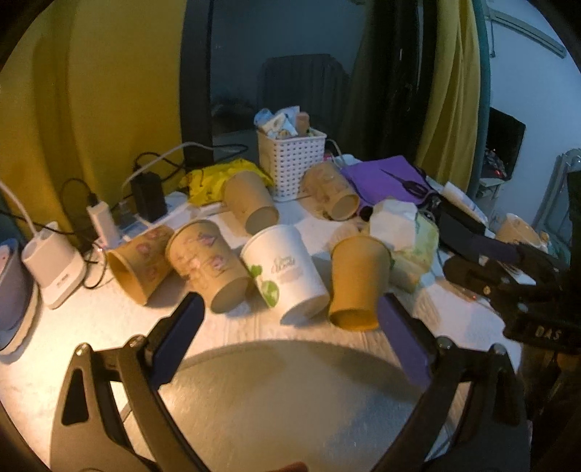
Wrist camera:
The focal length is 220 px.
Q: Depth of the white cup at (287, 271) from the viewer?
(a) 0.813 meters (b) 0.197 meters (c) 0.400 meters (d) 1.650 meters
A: b
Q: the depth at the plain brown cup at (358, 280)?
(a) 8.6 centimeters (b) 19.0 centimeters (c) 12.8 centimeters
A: b
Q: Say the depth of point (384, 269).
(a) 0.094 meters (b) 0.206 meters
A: b
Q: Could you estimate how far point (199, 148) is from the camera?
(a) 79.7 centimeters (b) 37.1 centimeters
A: b
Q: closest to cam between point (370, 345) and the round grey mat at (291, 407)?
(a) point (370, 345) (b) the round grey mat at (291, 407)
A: b
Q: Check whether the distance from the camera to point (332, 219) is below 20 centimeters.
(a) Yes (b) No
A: b
